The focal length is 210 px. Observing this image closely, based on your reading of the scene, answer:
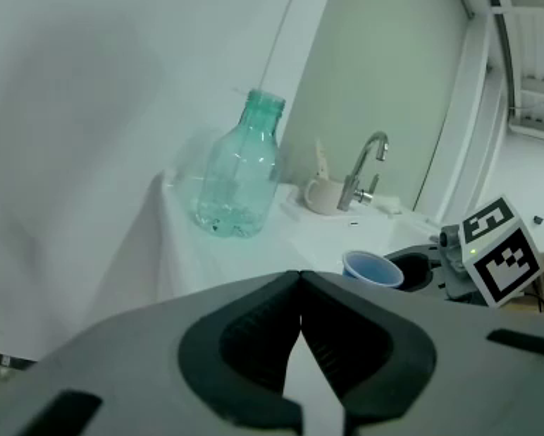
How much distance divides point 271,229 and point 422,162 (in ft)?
4.755

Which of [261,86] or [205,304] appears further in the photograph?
[261,86]

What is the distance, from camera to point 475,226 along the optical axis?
0.524ft

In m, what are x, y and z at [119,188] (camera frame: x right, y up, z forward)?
(-0.310, 0.046, 0.389)

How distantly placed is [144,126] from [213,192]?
0.200 metres

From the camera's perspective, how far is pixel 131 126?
1.127 feet

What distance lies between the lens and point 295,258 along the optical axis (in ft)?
1.204

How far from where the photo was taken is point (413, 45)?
0.727 meters

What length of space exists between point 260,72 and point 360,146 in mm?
629

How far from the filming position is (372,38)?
1.985 feet

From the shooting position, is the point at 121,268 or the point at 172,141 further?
the point at 121,268

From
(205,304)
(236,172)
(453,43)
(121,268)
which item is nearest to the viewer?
(205,304)

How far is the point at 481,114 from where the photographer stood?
159.4cm

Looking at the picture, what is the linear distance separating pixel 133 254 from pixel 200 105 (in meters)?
0.370

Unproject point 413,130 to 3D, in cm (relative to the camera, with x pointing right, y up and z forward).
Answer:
(86.4, 50.3, 104.5)

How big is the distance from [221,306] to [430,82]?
1.580 m

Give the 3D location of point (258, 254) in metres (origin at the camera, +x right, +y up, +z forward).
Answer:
(-0.021, -0.059, 0.346)

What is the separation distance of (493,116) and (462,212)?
1222 mm

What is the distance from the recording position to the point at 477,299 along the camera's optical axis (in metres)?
0.136

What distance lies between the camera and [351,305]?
0.250 feet

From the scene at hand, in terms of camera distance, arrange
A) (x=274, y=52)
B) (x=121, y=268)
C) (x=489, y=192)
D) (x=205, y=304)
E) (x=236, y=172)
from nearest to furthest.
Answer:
(x=205, y=304) < (x=236, y=172) < (x=274, y=52) < (x=121, y=268) < (x=489, y=192)

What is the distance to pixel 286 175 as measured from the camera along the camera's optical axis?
2.366ft
